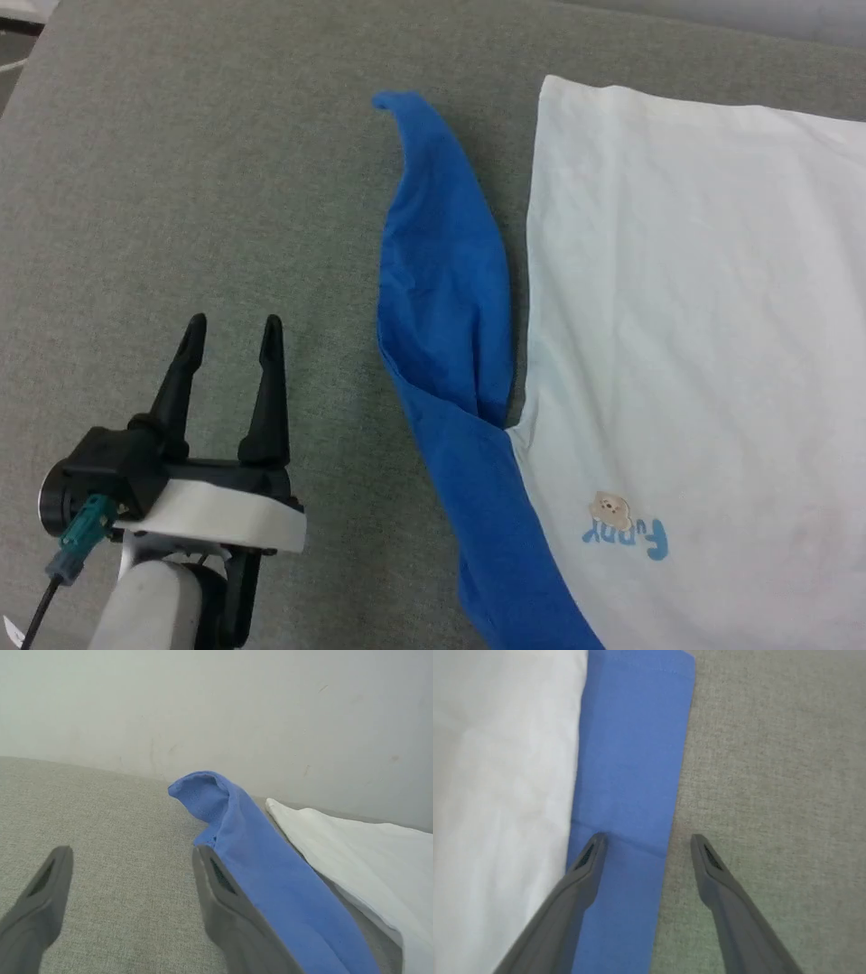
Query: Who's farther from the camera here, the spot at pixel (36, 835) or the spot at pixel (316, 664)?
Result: spot at pixel (316, 664)
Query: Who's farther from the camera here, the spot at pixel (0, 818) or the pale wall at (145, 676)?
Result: pale wall at (145, 676)
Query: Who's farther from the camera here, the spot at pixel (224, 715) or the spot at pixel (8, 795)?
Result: spot at pixel (224, 715)
